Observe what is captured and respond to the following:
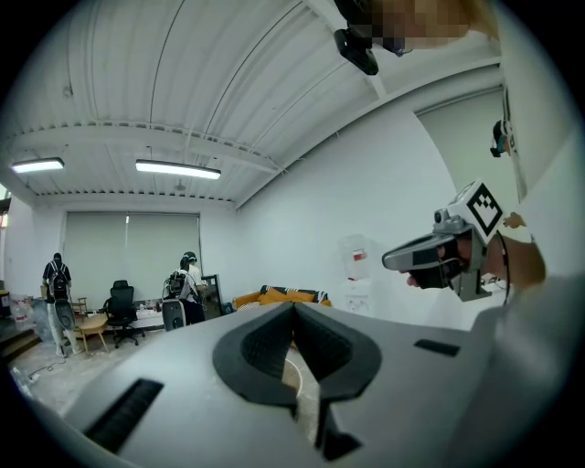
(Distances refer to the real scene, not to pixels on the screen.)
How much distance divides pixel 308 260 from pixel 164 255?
3289 mm

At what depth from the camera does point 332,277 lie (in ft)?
6.046

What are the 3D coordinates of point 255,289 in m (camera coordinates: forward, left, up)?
(3.334, 0.945, -1.406)

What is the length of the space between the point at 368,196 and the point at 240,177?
2479 mm

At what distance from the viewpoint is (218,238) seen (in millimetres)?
3441

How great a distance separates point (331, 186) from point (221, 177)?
2.202m

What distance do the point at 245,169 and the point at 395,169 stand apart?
246.7 centimetres

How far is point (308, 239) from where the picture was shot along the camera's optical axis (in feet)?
6.995

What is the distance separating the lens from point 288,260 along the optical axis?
2463mm

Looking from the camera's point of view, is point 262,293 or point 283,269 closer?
point 283,269

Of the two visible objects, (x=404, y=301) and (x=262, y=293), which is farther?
(x=262, y=293)

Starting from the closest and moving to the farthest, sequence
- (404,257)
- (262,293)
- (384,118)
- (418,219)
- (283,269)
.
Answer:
(404,257)
(418,219)
(384,118)
(283,269)
(262,293)

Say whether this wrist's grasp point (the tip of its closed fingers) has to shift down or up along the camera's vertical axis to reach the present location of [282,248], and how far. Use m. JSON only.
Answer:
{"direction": "down", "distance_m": 0.204}

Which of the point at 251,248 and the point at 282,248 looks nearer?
the point at 282,248

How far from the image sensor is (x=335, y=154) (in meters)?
1.749

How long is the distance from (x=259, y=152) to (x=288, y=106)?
91.5 cm

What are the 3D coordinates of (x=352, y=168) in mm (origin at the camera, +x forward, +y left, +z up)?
(1603, -770, 848)

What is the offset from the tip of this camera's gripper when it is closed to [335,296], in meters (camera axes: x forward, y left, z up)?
(1.685, -0.600, -0.820)

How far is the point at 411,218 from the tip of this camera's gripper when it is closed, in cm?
162.2

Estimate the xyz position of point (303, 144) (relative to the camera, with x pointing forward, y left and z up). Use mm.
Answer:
(1899, -161, 1373)

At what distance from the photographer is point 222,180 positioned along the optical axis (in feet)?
8.806

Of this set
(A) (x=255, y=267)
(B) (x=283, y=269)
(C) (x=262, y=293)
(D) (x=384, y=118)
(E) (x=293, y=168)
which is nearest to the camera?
(D) (x=384, y=118)

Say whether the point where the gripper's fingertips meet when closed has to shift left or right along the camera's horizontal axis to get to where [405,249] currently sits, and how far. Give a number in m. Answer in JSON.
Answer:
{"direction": "right", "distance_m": 0.164}

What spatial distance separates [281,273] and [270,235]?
819 millimetres

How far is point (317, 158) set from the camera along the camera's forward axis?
1970mm

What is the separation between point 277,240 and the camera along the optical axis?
8.738 feet

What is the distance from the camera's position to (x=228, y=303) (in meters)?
3.009
